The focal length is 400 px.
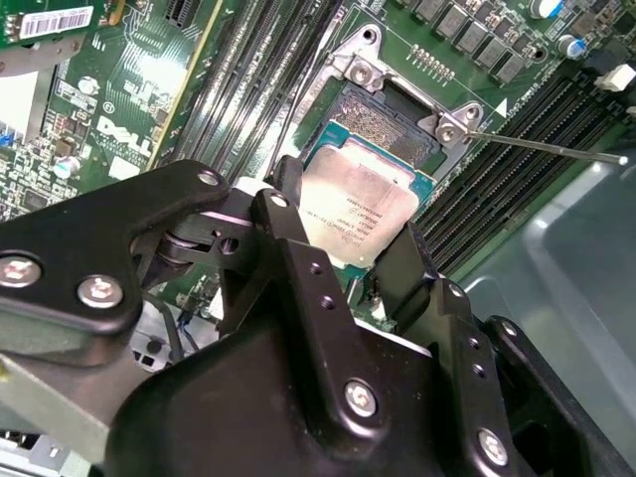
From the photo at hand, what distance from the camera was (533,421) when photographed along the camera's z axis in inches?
3.81

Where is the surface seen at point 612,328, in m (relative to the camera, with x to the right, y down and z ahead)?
(0.109, 0.034, 0.143)

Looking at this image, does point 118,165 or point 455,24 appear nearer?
point 455,24

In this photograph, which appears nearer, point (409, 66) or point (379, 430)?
point (379, 430)

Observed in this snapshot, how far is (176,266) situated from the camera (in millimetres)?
103

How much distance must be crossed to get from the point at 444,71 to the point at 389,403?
0.143 meters

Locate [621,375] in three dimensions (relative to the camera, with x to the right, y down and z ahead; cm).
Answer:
(10.4, 4.8, 13.3)

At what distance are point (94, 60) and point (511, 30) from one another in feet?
0.568

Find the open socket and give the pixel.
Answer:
[383, 117]

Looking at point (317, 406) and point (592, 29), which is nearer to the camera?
point (317, 406)

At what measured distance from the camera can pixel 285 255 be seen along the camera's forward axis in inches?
3.51

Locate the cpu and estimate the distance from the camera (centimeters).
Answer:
(359, 202), 14.7 centimeters

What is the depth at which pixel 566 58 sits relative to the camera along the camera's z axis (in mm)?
158

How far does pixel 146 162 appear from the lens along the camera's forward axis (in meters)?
0.195

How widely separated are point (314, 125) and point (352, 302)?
11.0 centimetres

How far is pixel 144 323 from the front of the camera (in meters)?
0.278

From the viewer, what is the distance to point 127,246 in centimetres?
7.5

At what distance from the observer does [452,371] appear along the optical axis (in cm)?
8.5

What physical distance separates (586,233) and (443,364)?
0.128 meters
